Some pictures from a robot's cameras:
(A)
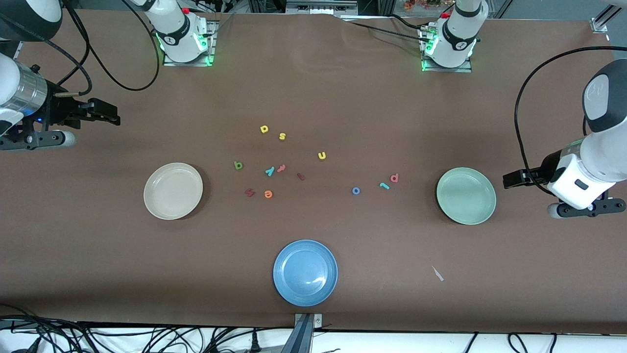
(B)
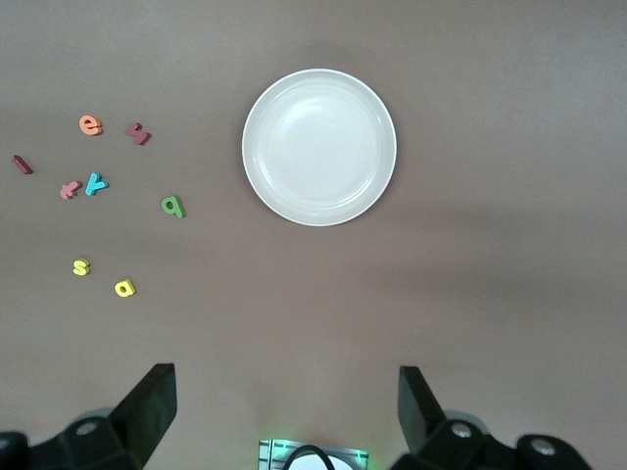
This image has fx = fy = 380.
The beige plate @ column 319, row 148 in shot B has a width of 199 mm.
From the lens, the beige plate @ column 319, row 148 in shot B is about 506 mm away.
